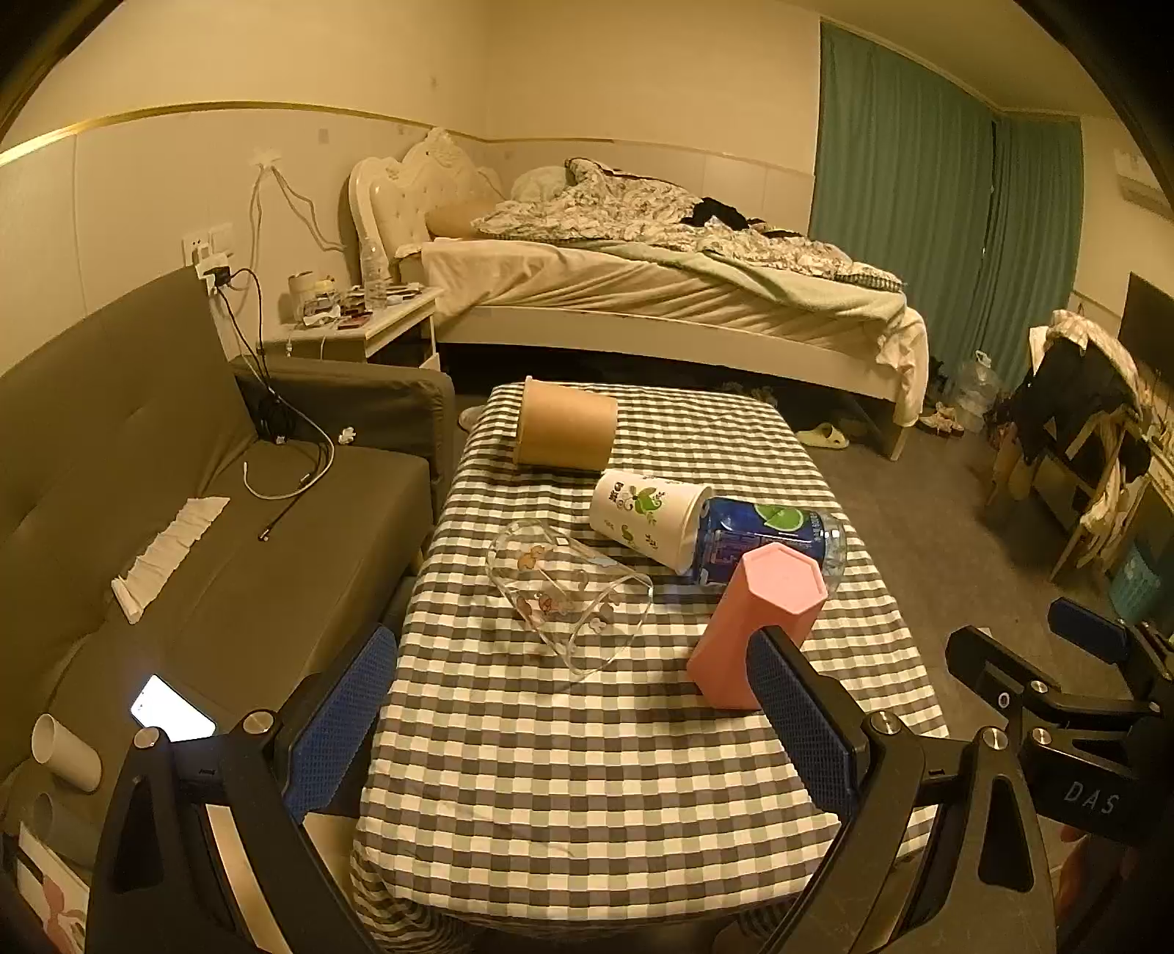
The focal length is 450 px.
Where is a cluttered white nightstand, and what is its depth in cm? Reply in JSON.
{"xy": [389, 326], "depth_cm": 107.1}
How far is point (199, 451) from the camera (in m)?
0.70
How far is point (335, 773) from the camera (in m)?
0.07
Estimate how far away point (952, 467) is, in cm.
151.6
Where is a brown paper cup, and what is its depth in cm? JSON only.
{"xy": [564, 425], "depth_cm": 39.7}
